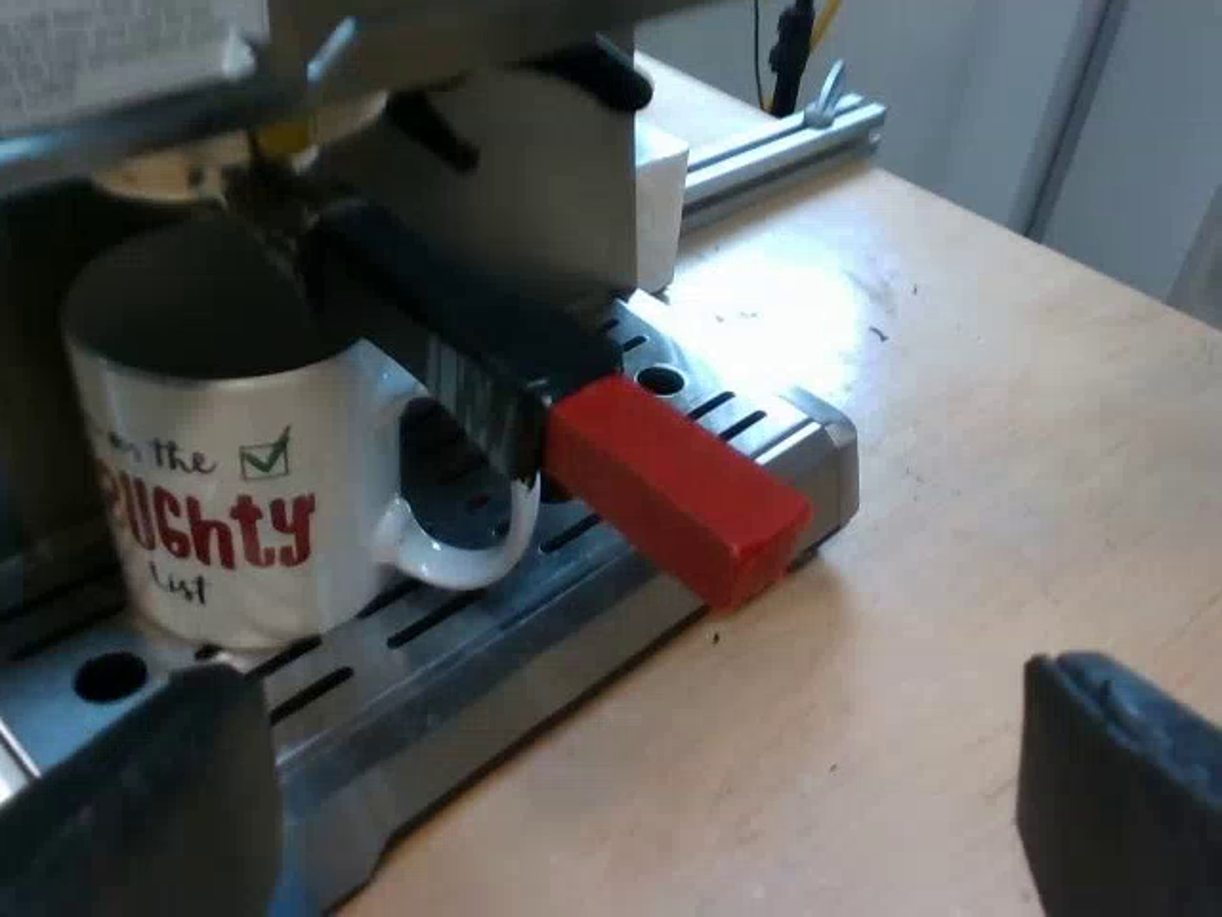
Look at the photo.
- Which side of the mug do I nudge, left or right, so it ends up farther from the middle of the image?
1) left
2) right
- 2)
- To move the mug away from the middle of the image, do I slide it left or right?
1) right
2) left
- 2)
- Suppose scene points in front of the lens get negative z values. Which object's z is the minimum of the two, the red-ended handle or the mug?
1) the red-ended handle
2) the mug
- 2)
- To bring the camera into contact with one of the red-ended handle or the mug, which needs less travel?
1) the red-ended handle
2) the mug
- 1)
